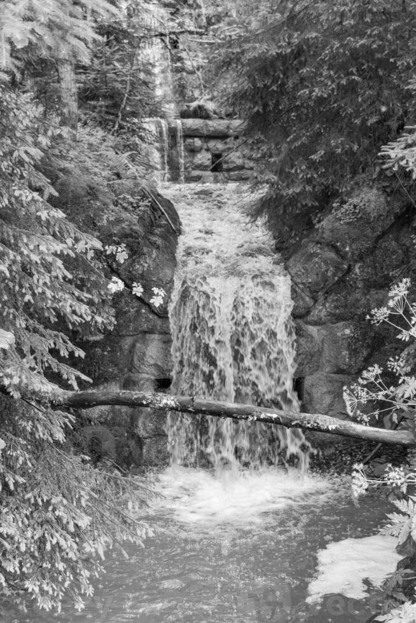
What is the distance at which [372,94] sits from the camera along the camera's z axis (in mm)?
8125

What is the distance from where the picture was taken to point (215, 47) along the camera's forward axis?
8992 millimetres

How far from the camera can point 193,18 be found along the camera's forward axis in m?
18.0

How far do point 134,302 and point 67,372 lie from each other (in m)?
4.67

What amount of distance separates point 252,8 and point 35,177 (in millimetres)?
6501

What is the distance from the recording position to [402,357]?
582 cm

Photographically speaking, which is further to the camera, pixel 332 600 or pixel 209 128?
pixel 209 128

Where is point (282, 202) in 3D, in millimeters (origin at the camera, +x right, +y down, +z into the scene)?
(1313, -1934, 9375)

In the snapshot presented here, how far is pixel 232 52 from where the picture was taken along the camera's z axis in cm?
875

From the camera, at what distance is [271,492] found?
776cm

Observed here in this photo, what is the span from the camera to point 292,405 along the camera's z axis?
886 cm

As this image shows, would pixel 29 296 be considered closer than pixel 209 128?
Yes

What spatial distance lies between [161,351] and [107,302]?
2.49 metres

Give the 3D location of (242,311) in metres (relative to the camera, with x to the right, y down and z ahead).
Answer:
(0.60, -0.01, 9.10)

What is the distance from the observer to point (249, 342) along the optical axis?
900 cm

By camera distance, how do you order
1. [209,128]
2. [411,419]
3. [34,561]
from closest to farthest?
[34,561]
[411,419]
[209,128]

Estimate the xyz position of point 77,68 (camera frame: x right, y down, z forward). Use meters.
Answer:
(-2.46, -4.57, 9.96)

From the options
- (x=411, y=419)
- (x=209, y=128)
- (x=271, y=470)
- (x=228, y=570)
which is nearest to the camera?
(x=411, y=419)

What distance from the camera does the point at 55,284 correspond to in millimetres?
4324

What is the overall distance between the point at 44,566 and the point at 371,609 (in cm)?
298

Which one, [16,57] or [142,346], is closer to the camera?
[16,57]

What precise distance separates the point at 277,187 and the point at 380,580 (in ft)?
20.2

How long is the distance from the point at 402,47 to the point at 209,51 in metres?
3.22
